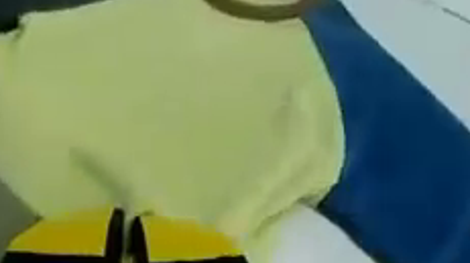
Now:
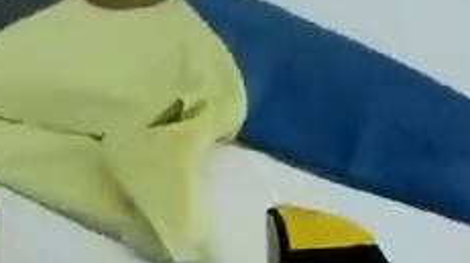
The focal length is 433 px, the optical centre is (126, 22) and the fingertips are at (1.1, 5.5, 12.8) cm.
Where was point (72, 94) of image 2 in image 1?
[162, 99]
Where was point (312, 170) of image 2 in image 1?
out of view
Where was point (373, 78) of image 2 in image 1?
out of view
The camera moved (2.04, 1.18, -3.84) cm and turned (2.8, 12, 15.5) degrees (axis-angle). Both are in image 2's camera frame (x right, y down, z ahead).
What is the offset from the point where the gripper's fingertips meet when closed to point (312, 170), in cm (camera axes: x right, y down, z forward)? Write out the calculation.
Match in image 1: out of view, so can't triangulate
Depth by eye ≈ 26.4 cm
Right of the camera ≈ 12.7 cm
Down from the camera ≈ 10.1 cm
Offset = (right, down, depth) - fingertips = (12.7, 10.1, 26.4) - (1.1, 5.5, 12.8) = (11.6, 4.6, 13.6) cm
Would the fingertips close on that exact spot? no
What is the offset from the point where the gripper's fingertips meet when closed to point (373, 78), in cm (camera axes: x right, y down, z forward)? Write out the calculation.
Match in image 1: out of view, so can't triangulate
Depth by eye ≈ 30.5 cm
Right of the camera ≈ 19.9 cm
Down from the camera ≈ 4.5 cm
Offset = (right, down, depth) - fingertips = (19.9, 4.5, 30.5) - (1.1, 5.5, 12.8) = (18.8, -1.0, 17.7) cm
Would the fingertips close on that exact spot? no
